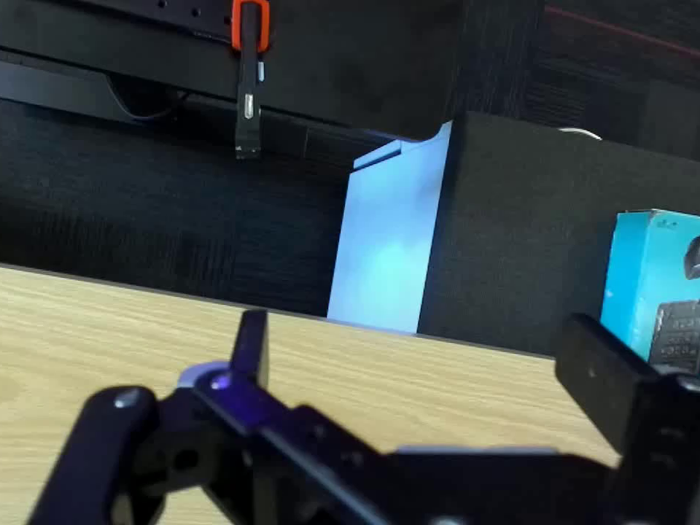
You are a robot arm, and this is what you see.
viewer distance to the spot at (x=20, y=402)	38.6cm.
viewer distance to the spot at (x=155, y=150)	113.1cm.
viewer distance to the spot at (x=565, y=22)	139.9cm.
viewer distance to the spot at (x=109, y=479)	8.4cm.
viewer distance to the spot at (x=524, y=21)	136.9cm.
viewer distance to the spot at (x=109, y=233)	112.4cm.
